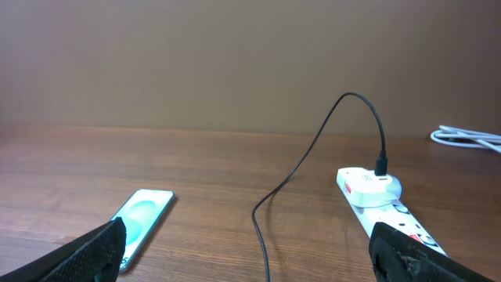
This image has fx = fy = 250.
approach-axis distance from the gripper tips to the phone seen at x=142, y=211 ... 223 millimeters
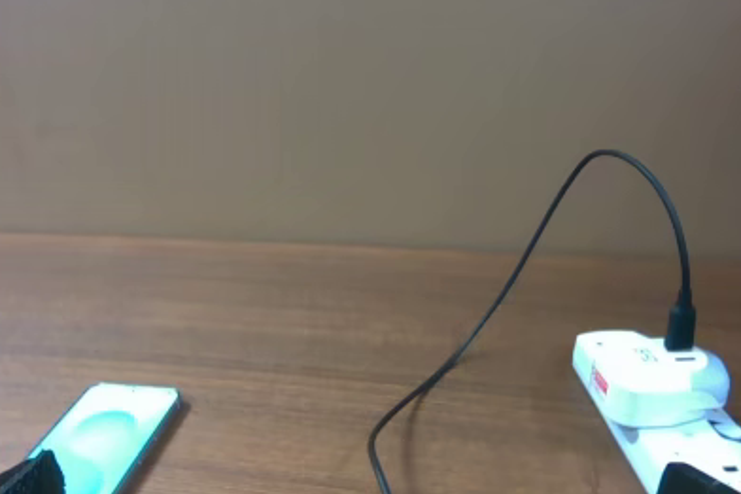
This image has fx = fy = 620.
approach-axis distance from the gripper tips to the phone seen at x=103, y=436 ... 223 millimeters
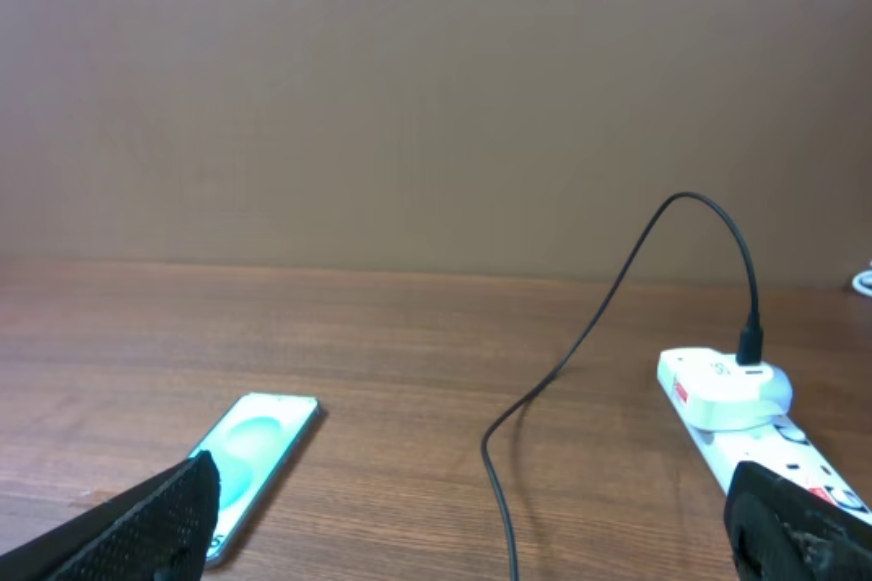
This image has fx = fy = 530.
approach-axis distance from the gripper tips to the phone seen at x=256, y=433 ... 229 millimeters
